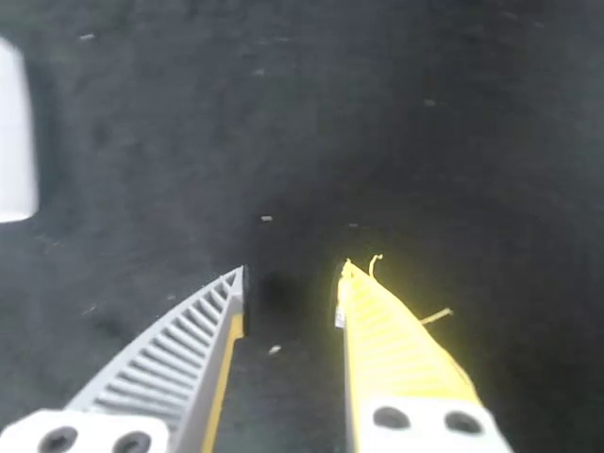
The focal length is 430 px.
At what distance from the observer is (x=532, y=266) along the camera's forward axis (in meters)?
0.131

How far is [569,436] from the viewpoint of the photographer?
13.2cm

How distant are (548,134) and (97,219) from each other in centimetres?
13.8

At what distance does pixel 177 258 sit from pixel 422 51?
0.314ft

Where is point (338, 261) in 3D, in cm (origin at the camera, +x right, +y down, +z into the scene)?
(1.4, 1.3, 13.0)

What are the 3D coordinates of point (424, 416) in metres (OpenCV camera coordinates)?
(0.022, 0.033, 0.073)

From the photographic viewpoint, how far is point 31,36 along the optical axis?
0.417 ft

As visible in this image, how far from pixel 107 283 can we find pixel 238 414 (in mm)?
56

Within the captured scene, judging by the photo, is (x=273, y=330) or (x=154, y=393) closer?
(x=154, y=393)

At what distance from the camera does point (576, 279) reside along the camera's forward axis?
131 millimetres

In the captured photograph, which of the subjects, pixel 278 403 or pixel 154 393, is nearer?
pixel 154 393

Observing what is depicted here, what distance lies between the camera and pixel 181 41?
128 mm

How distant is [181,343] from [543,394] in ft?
0.365

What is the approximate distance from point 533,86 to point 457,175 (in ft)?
0.115

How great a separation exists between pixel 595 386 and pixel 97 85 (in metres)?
0.177

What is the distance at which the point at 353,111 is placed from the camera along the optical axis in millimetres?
129

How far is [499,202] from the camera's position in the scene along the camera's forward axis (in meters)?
0.130

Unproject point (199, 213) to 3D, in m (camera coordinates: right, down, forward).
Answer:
(-0.027, -0.002, 0.129)

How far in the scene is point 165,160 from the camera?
0.423 ft

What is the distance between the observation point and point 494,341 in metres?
0.131

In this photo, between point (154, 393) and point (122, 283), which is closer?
point (154, 393)
